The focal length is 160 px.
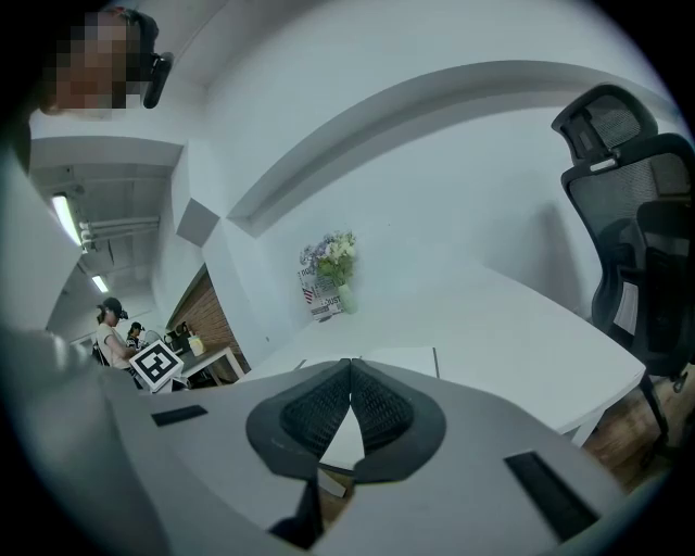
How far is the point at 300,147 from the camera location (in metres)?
0.550

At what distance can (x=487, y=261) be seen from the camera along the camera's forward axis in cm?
52.1

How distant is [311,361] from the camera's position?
39.8 centimetres

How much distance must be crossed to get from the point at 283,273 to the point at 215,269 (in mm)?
491

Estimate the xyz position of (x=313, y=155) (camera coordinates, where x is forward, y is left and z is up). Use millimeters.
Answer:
(638, 170, 564)

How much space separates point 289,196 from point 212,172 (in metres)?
0.582

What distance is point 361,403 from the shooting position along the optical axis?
0.294 ft

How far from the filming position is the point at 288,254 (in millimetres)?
845

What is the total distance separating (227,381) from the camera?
176.6 cm

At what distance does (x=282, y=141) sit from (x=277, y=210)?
0.356 m

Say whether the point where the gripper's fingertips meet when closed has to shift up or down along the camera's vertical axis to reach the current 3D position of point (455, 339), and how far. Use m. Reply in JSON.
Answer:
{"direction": "down", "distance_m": 0.058}

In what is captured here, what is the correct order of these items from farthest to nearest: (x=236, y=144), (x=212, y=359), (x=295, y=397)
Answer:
(x=212, y=359), (x=236, y=144), (x=295, y=397)

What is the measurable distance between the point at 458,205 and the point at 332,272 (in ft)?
1.802

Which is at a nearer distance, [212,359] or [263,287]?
[263,287]

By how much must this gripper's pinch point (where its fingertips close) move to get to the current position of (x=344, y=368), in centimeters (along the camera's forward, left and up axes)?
(-0.8, -0.3, -0.5)

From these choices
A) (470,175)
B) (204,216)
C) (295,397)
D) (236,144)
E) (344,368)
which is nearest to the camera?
(295,397)

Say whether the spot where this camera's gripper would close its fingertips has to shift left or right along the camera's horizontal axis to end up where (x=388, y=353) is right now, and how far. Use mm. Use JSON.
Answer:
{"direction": "right", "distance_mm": 80}

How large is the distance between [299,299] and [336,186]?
0.608 m

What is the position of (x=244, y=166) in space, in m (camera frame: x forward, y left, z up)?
(0.649, 0.533, 0.568)

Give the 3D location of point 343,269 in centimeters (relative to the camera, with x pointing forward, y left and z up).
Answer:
(64.6, 2.6, 3.5)

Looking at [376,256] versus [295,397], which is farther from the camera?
[376,256]

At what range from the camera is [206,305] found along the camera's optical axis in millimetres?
1484

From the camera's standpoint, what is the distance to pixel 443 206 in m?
0.544

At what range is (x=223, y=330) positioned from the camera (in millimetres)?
1440

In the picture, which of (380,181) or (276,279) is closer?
(380,181)

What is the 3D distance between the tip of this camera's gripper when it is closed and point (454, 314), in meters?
0.343

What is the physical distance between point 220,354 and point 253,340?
1.807 ft
